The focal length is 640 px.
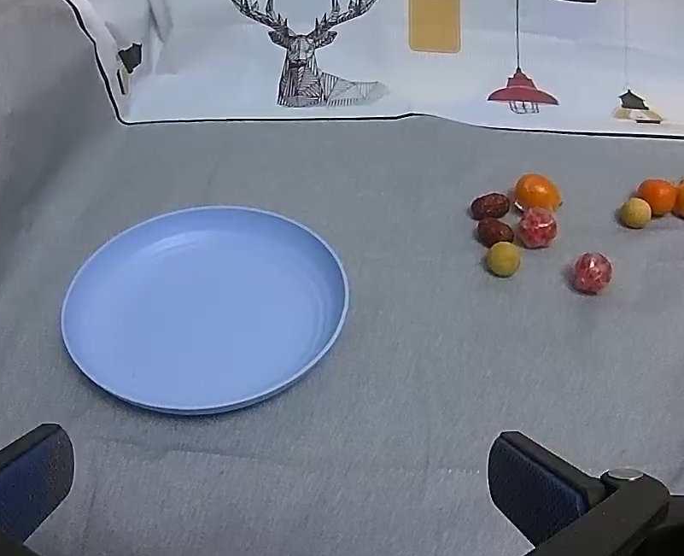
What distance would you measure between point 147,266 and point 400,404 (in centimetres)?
22.4

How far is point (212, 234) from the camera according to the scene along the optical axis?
0.504 m

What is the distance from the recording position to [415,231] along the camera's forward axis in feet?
1.735

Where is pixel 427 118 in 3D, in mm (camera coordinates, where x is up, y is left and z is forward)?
(169, -92, 663)

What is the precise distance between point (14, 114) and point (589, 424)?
500 mm

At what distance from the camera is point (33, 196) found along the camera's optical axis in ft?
1.691

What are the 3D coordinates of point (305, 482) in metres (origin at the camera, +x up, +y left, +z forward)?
(-0.118, 0.020, 0.357)

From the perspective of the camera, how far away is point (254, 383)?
15.83 inches

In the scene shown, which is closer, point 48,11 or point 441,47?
point 48,11

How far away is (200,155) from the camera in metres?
0.624

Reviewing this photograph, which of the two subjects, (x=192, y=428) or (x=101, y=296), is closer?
(x=192, y=428)

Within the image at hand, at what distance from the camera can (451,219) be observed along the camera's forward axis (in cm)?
53.8

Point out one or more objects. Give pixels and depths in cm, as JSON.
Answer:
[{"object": "empty blue plate", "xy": [205, 309], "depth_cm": 45.3}, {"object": "printed deer-pattern cloth", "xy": [459, 27], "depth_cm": 70.7}]

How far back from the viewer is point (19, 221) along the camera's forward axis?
49.4 centimetres

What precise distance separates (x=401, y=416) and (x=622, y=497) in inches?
12.27

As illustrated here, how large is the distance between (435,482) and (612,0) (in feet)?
2.017

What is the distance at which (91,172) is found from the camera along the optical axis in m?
0.593

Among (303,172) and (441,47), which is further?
(441,47)
